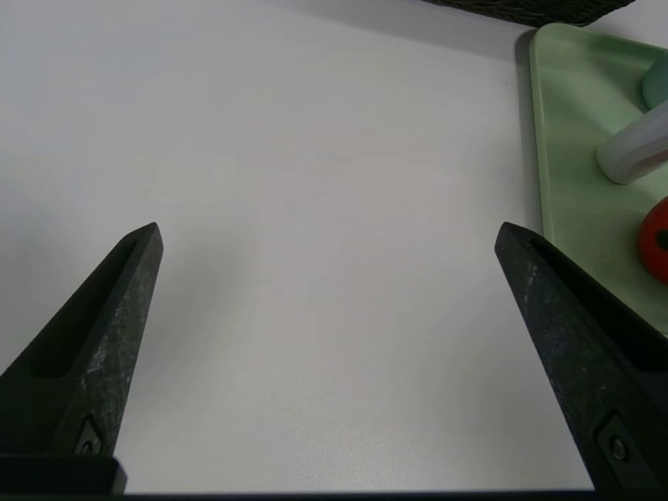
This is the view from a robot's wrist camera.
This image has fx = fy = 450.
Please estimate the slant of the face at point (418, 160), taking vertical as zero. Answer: roughly 90 deg
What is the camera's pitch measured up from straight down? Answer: roughly 25 deg
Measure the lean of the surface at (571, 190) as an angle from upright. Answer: roughly 89 deg
